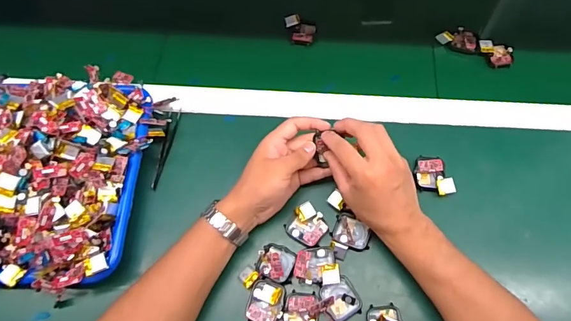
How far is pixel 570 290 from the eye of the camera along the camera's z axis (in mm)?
414

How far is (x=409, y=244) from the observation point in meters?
0.398

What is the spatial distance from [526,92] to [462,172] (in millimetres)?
161

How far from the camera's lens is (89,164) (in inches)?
18.31

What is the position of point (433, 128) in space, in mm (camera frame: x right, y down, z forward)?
(204, -44, 513)

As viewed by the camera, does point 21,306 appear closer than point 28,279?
No

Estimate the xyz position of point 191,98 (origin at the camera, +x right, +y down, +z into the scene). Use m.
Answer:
(-0.131, -0.089, 0.573)

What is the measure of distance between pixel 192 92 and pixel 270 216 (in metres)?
0.232

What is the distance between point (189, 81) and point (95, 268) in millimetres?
282

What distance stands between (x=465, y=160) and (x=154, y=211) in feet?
1.338

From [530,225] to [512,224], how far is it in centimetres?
2.2

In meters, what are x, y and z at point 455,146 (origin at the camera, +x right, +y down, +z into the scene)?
(0.233, -0.019, 0.509)

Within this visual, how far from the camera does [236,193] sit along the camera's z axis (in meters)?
0.438

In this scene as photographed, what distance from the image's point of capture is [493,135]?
51.3 cm

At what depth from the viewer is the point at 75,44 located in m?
0.911

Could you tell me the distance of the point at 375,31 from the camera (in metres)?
1.196

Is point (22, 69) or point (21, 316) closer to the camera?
point (21, 316)

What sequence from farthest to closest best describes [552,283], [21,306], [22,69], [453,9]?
[453,9], [22,69], [21,306], [552,283]

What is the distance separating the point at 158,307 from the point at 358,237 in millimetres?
222

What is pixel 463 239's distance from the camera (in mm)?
461

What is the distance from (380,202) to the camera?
15.36 inches

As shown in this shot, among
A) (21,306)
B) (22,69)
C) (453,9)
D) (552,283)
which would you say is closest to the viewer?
(552,283)

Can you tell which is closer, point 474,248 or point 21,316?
point 474,248
